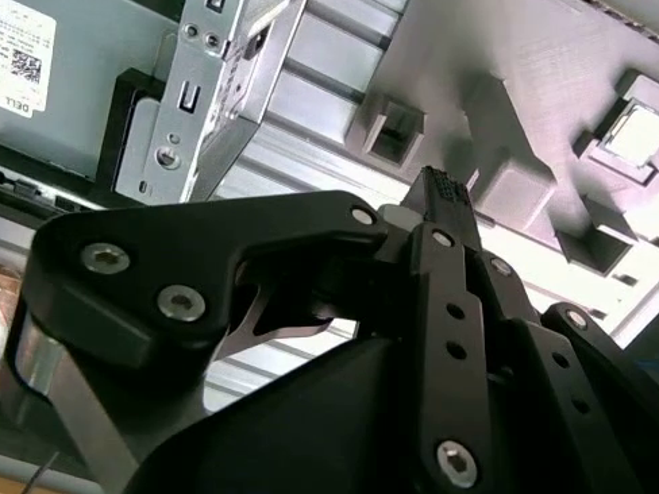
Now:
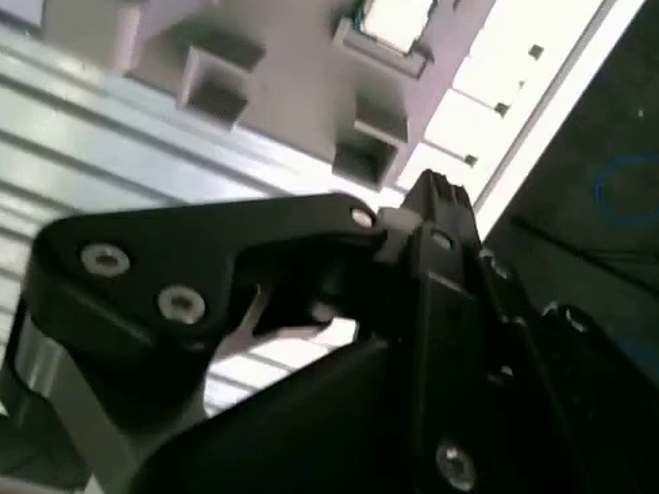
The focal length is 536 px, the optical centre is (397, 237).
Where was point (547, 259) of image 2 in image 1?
hidden
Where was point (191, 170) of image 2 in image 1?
hidden
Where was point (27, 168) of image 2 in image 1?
hidden
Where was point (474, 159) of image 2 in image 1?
out of view
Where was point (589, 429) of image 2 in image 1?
on the gripper
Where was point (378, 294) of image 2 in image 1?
on the gripper
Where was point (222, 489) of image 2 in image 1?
on the gripper
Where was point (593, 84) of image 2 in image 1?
out of view
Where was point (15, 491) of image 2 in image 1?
out of view
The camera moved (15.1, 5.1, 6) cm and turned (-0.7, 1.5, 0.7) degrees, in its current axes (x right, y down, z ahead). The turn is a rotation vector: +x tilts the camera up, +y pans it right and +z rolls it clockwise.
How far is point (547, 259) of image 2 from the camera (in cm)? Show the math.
In image 1: hidden, so can't triangulate
Depth: about 146.6 cm
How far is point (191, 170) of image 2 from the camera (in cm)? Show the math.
In image 1: hidden, so can't triangulate
Depth: about 36.8 cm
